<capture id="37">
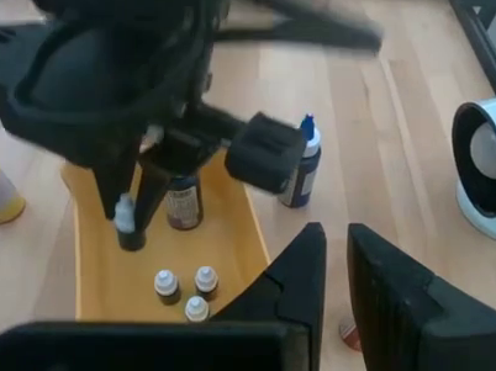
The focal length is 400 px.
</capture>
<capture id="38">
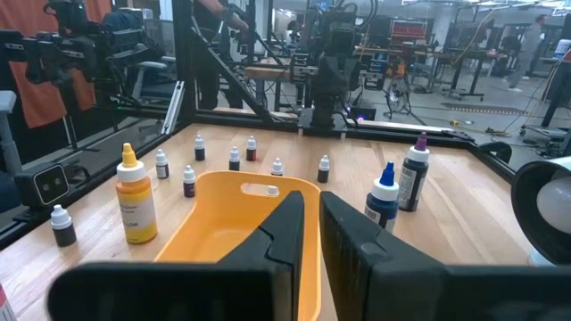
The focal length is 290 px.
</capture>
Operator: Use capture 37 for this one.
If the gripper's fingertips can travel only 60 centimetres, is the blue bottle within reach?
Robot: Yes
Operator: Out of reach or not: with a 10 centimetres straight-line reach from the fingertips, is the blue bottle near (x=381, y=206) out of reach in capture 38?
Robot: Yes
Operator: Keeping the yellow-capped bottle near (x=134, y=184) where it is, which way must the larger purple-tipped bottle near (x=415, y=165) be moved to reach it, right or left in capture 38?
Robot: left
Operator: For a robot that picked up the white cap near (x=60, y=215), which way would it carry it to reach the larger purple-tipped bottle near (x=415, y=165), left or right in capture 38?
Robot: right
